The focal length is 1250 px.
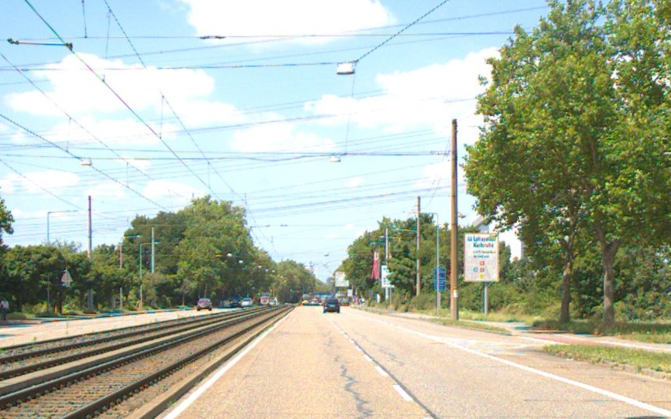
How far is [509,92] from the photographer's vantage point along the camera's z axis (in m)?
52.9

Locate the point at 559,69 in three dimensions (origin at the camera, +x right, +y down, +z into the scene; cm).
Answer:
(870, -517, 4882)

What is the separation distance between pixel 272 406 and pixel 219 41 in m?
6.74

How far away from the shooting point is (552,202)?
220ft

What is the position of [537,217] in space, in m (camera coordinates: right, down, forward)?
(10.01, 0.40, 61.86)

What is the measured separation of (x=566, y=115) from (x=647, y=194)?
13.9 ft

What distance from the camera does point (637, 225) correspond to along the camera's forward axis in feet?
179

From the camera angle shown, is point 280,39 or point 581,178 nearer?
point 280,39

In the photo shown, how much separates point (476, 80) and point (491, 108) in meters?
3.55

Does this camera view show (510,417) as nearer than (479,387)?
Yes

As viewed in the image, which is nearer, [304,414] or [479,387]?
[304,414]

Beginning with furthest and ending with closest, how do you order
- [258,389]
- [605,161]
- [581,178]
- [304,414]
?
[581,178] > [605,161] > [258,389] > [304,414]

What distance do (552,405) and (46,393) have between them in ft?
27.8

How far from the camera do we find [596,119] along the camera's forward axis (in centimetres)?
5057

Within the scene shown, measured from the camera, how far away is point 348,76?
40786 millimetres

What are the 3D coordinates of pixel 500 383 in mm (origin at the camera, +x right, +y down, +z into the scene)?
(3047, 3079, 22968)

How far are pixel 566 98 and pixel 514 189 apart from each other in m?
11.4

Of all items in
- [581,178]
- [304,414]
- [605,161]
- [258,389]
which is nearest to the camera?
[304,414]

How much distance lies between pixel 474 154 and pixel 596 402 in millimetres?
35020

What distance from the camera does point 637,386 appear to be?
2282 centimetres

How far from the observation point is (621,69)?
51.6 metres

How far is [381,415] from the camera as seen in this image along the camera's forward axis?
16444 millimetres

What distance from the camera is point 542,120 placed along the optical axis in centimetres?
4950
